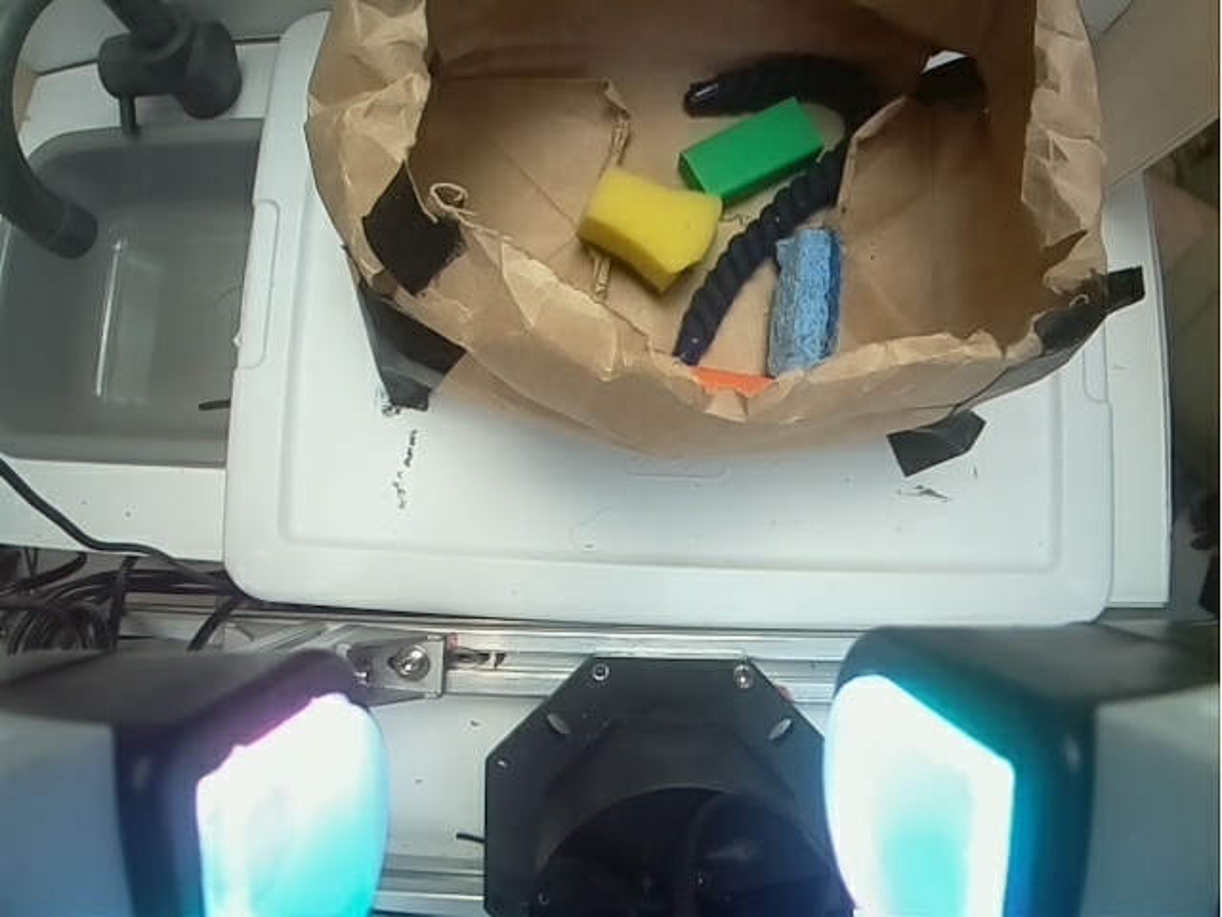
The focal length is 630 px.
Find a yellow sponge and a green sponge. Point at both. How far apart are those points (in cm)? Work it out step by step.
Yellow sponge: at (652, 224), depth ≈ 26.0 cm
Green sponge: at (755, 149), depth ≈ 28.4 cm
Offset across the image ≈ 6.8 cm
Depth offset = 28.4 − 26.0 = 2.4 cm
Total distance = √(offset across the image² + depth offset²) = √(6.8² + 2.4²) = 7.2 cm
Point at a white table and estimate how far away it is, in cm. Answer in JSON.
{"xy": [652, 528], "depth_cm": 28.4}
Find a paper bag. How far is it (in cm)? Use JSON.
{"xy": [629, 390], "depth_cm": 16.6}
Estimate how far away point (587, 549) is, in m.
0.284
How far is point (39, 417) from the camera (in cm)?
33.4
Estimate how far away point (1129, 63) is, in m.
0.250
